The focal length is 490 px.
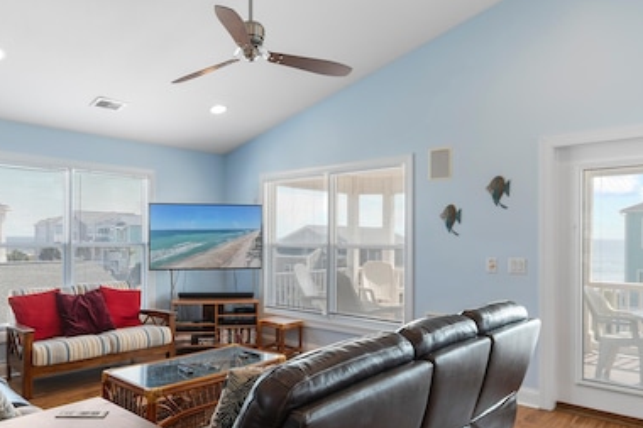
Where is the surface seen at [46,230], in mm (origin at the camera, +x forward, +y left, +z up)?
(4660, 2773, -168)

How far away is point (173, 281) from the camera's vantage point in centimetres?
555

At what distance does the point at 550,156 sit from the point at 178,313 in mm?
3898

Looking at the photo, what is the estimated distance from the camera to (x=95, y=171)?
5093 millimetres

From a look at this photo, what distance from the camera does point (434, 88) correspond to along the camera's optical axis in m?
4.59

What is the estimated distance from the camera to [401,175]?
4.87m

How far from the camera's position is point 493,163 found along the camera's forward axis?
4241 mm

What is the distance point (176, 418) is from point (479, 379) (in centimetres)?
174

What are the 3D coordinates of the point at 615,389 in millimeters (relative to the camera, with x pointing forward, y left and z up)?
(3764, -2082, -1280)

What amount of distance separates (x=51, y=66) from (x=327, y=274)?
3.28 m

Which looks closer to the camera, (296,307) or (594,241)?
(594,241)

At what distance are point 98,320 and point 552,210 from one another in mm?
3923

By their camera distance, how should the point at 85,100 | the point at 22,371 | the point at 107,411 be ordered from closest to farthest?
the point at 107,411
the point at 22,371
the point at 85,100

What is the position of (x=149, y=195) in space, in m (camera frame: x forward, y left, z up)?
(5.58, 2.01, 0.21)

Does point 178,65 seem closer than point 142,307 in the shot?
Yes

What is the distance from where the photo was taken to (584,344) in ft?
12.9

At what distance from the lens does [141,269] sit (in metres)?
5.46

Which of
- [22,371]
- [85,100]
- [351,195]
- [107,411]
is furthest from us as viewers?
[351,195]

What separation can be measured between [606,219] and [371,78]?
236cm

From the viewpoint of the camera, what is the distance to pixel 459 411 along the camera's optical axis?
225cm

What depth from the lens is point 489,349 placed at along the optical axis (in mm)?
2395

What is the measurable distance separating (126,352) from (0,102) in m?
2.45

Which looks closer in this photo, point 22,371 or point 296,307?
point 22,371
